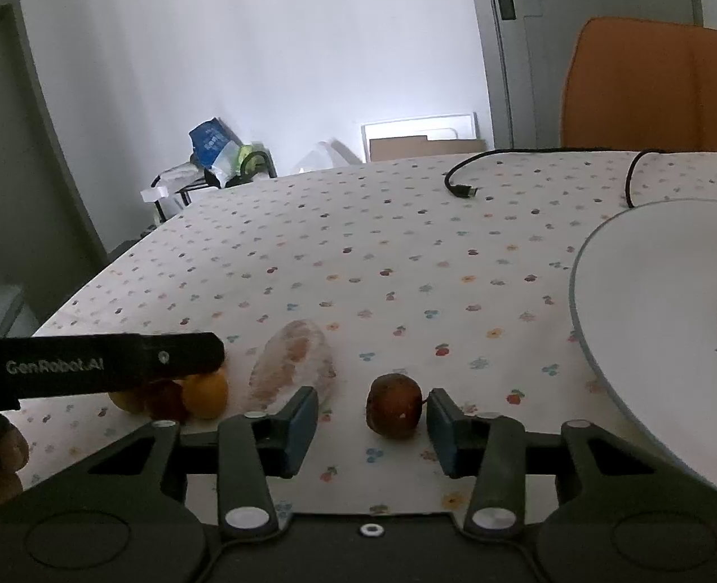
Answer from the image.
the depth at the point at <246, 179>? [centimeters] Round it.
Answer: Approximately 171 cm.
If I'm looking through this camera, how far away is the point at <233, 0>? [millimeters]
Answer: About 1435 mm.
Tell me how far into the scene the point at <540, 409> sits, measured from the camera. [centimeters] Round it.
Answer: Looks like 15 cm.
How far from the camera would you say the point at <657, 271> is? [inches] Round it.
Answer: Approximately 7 in.
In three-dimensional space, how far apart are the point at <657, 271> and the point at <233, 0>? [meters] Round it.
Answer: roughly 1.90 m
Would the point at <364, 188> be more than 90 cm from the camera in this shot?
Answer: No
